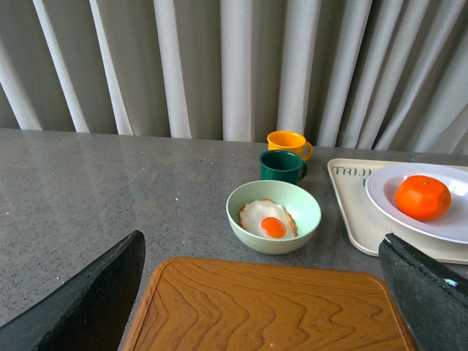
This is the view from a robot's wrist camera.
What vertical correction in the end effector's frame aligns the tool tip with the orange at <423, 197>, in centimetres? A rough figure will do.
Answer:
down by 17 centimetres
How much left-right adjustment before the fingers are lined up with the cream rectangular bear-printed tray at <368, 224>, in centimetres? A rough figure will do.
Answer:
right by 20 centimetres
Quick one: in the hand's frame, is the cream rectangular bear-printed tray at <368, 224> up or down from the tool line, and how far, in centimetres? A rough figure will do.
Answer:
down by 22 centimetres
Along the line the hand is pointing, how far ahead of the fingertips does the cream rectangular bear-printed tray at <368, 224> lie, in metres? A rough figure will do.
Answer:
0.28 metres
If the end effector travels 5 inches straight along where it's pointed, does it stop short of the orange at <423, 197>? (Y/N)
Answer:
Y
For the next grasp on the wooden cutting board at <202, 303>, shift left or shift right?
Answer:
left
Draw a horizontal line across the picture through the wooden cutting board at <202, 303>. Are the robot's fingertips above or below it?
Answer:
above
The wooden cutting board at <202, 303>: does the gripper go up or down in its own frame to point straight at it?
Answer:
down
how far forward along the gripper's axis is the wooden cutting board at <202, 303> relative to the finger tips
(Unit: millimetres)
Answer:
131 millimetres
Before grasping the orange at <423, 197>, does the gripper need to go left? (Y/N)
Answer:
N
